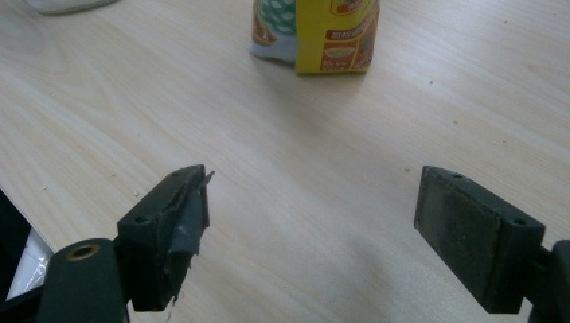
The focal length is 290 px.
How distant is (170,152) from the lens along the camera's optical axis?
15.4cm

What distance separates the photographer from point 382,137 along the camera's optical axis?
0.522 feet

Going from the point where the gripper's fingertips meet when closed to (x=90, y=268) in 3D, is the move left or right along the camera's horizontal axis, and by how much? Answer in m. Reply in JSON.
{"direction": "left", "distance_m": 0.046}

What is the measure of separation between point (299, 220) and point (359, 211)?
29 millimetres

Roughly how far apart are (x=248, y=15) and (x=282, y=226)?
0.515 ft

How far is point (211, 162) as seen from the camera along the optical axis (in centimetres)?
15.2

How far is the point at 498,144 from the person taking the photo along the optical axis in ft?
0.516

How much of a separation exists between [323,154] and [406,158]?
0.044 metres

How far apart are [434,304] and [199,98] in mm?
156

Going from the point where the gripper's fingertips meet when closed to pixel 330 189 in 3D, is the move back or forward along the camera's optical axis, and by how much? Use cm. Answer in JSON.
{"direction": "forward", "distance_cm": 3.2}

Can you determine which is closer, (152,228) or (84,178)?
(152,228)

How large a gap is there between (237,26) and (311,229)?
0.151 meters

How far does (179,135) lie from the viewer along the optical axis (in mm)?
160

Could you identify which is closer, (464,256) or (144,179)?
(464,256)

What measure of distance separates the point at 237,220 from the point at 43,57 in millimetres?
174

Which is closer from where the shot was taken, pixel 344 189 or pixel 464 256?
pixel 464 256

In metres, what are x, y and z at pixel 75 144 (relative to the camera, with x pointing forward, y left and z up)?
(0.157, 0.113, 0.009)

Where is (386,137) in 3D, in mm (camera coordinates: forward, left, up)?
(159, -56, 13)

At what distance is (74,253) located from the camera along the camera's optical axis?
2.37 inches

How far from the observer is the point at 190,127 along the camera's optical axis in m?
0.162

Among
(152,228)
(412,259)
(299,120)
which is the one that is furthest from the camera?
(299,120)

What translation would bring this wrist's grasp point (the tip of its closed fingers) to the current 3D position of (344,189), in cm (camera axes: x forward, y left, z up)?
(3.2, -2.1, -0.7)

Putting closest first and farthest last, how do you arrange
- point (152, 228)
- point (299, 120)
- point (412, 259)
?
point (152, 228)
point (412, 259)
point (299, 120)

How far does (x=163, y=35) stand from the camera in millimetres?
200

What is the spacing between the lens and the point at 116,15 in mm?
211

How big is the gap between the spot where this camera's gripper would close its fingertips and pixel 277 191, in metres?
0.035

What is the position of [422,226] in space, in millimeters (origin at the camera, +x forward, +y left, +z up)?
(95, -45, -21)
